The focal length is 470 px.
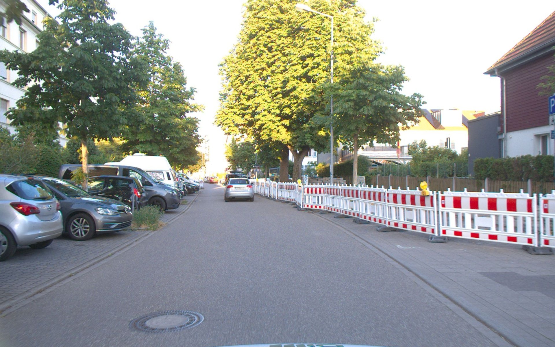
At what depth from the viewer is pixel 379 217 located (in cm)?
1340

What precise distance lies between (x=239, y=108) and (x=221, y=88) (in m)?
3.59

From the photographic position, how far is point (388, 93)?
18836 mm

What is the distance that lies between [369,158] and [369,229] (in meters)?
30.8

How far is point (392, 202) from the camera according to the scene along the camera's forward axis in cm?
1263

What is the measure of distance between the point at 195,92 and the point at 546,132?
18.0 m

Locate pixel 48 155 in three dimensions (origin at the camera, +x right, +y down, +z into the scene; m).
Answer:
(-13.87, -0.89, 27.66)

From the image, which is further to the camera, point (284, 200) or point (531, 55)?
point (284, 200)

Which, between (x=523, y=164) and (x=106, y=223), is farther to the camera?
(x=523, y=164)

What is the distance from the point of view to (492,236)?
9.79 metres

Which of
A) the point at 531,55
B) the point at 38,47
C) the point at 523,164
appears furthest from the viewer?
the point at 531,55

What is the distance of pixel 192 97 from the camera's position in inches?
1086

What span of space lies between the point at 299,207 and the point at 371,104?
5.50 metres

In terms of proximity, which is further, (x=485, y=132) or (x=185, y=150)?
(x=185, y=150)

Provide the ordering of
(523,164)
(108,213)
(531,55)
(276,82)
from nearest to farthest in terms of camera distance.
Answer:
1. (108,213)
2. (523,164)
3. (531,55)
4. (276,82)

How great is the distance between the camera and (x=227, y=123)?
36.8 meters

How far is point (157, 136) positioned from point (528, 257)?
70.7 ft

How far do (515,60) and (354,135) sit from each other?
7.47m

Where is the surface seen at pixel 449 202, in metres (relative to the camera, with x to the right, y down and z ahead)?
(3.80, 0.69, 10.55)

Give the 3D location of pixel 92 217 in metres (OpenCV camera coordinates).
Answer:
(-4.47, 1.04, 10.97)

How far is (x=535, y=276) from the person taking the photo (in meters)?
6.86

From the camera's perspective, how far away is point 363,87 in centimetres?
1969

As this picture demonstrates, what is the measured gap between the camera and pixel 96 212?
11.0 m
